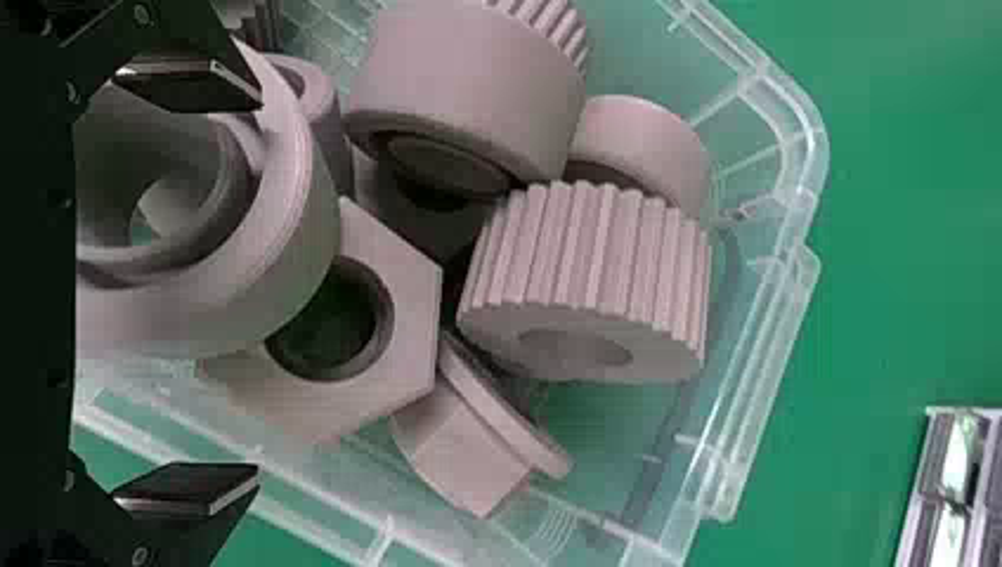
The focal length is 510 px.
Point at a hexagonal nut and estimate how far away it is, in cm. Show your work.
Location: (317, 395)
Endpoints: (274, 423), (419, 255)
Span in pixels = √((419 − 274)² + (423 − 255)²) = 222 px
True span ≈ 8.5 cm
Distance from the camera = focal length × true span / span in pixels = 510 × 8.5 / 222 = 19.5 cm
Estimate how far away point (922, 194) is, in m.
0.491
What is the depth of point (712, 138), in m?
0.289
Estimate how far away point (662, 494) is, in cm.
20.4
